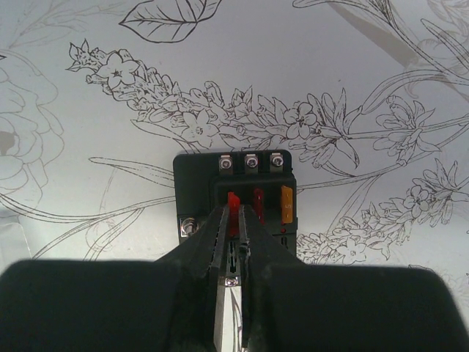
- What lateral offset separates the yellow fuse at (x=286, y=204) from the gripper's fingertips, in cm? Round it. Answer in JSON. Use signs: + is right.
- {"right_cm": 3}
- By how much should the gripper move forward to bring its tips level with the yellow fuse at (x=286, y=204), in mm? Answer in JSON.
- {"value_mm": 9}
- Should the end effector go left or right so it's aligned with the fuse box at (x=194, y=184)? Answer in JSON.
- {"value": "left"}
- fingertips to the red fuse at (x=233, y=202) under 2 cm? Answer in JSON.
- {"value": true}
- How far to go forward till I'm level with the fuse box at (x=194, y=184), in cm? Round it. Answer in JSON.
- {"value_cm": 2}
